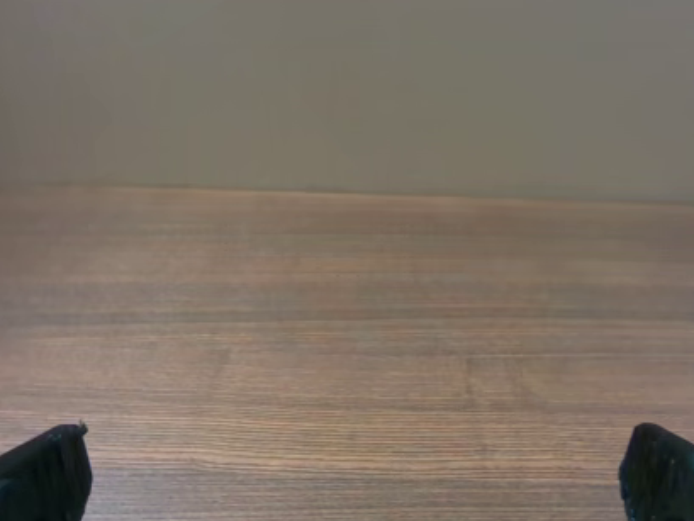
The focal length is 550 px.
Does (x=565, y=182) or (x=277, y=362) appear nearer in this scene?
(x=277, y=362)

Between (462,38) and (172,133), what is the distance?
1.067ft

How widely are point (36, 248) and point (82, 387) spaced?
0.697ft

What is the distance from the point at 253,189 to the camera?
63.3cm

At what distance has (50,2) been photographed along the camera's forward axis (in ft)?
1.792

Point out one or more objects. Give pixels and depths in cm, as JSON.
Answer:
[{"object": "plain tan wall", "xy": [360, 55], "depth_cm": 56.1}]

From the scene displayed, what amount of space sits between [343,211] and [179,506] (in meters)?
0.365

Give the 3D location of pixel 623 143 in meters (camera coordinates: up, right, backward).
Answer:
(0.130, 0.306, -0.599)

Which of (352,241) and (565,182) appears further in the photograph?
(565,182)

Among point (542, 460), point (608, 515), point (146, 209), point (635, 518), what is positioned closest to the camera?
point (635, 518)

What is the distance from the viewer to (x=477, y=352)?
1.278ft

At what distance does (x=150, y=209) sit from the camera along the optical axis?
58.2 cm

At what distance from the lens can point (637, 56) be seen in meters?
0.552

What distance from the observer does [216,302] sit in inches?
17.19

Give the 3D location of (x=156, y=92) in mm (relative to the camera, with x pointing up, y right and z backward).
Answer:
(179, -202, -588)

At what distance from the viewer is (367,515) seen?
10.87 inches

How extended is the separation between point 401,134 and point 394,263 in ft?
0.588

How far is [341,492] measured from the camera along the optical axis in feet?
0.940
